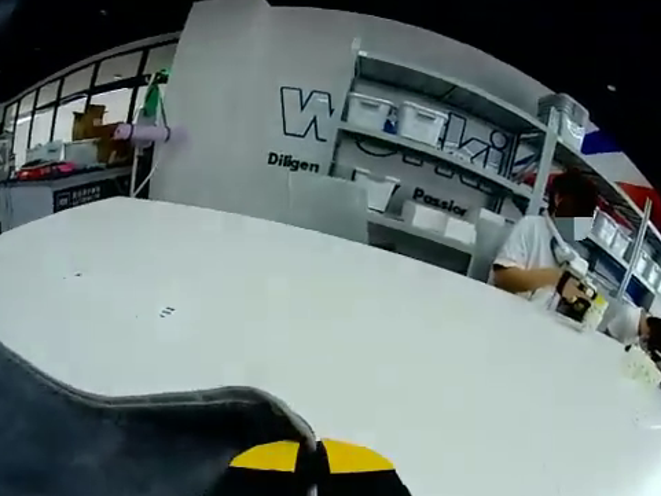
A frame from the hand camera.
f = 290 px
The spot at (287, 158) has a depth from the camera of 2375 millimeters.
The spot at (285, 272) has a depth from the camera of 524 millimeters.
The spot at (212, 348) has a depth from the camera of 281 millimeters.
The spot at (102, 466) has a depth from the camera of 98 millimeters.
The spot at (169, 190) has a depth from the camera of 2310 millimeters.
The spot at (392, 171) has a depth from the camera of 2328 millimeters.
